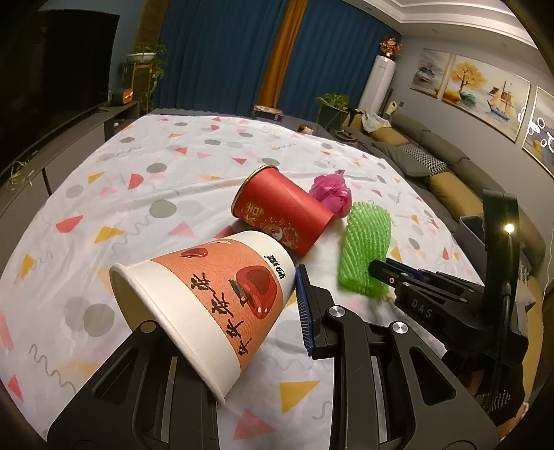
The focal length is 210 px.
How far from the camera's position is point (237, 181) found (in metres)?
0.29

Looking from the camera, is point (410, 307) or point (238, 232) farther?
point (238, 232)

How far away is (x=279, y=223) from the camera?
0.622ft

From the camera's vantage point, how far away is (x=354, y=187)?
38.5 centimetres

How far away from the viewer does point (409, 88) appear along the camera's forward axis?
7.245ft

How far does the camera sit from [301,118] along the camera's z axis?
3.07 metres

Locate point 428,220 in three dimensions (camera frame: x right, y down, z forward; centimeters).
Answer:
(35.1, -0.1, 38.8)

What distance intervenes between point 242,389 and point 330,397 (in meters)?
0.07

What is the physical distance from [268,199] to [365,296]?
0.459 ft

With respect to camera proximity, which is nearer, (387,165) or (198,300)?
(198,300)

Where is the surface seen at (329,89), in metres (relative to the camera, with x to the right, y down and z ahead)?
(0.864, -2.057, 2.786)

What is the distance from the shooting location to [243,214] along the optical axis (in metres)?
0.20

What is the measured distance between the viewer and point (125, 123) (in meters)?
1.39

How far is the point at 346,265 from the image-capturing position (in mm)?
206

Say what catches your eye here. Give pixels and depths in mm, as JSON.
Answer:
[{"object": "white-and-orange cup", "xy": [204, 298], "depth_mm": 64}]

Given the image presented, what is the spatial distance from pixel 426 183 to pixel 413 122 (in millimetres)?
1103

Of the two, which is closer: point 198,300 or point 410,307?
point 198,300

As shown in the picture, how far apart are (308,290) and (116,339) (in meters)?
0.14
